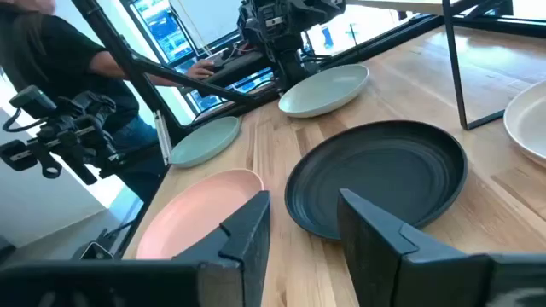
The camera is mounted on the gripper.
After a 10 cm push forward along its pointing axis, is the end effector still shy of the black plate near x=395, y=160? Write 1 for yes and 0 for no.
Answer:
1
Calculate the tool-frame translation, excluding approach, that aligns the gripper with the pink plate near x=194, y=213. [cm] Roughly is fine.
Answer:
Left: 15 cm, then down: 19 cm.
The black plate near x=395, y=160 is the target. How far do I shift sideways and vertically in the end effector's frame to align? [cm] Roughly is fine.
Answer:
Right: 13 cm, then down: 7 cm.
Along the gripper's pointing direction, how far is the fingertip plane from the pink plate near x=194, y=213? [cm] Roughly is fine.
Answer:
29 cm.
